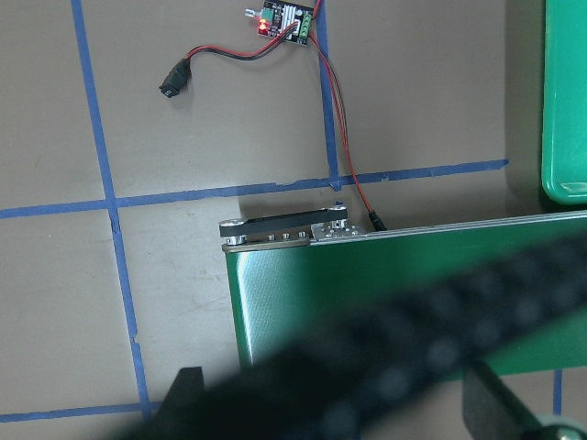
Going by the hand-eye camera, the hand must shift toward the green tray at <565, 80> up.
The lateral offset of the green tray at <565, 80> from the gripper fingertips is 26 cm to the right.
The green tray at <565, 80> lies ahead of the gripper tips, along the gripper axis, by 29 cm.
